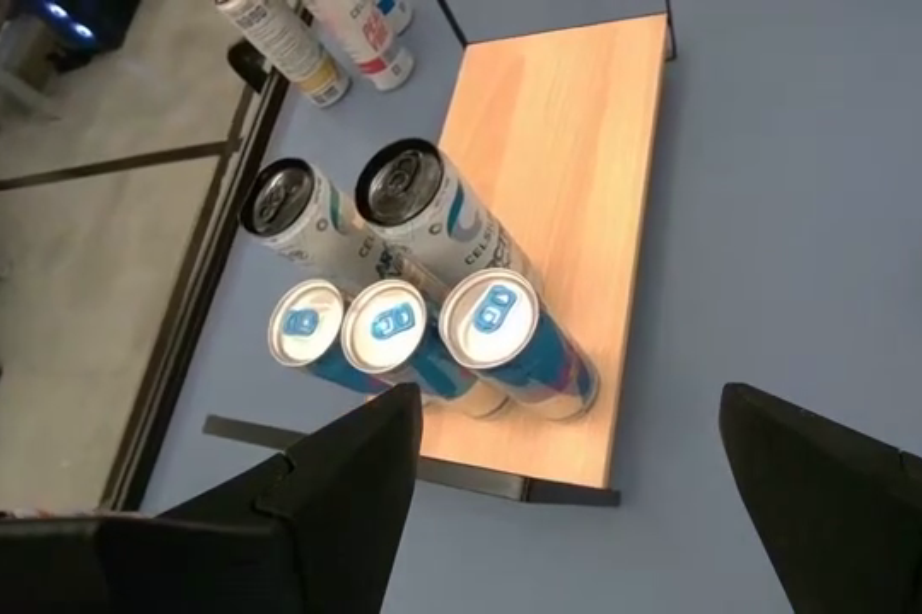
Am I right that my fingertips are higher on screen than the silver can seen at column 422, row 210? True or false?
False
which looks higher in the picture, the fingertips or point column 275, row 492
The fingertips
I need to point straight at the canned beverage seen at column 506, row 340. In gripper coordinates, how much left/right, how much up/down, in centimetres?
Left by 1.7 centimetres and down by 4.3 centimetres
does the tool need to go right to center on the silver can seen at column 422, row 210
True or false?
False
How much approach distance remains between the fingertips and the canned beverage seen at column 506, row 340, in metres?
Approx. 0.137 metres
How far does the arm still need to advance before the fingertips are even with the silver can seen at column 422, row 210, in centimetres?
Approx. 17.5 centimetres
